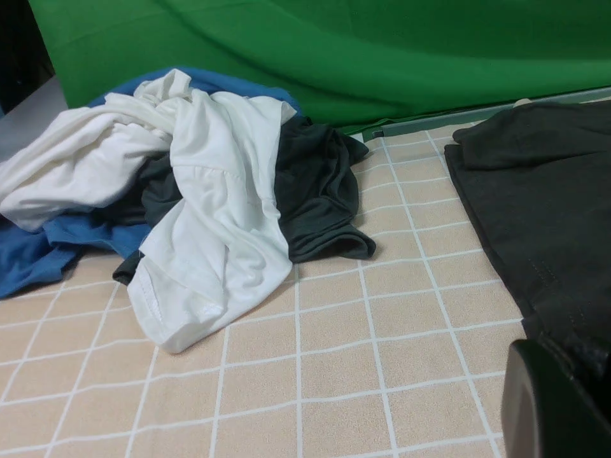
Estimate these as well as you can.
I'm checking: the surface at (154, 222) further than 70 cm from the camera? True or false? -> False.
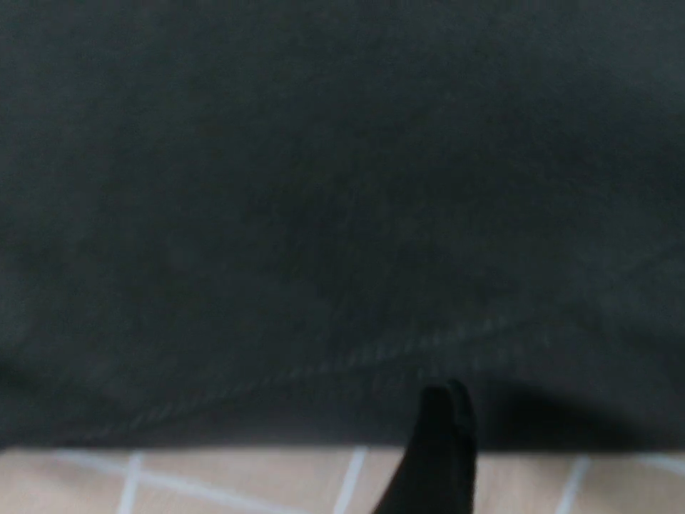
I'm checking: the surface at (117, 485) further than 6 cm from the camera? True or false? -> True.
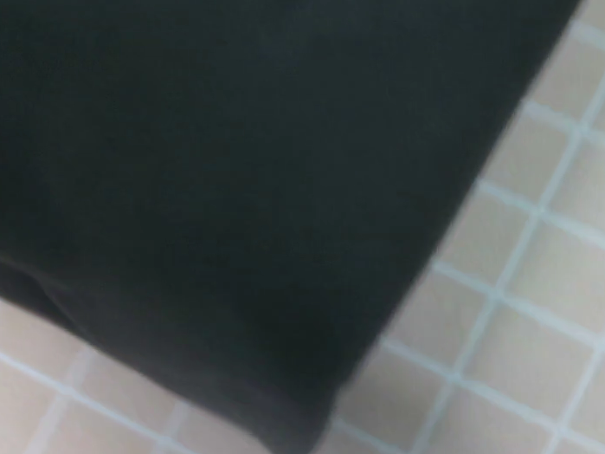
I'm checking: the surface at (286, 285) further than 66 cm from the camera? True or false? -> False.
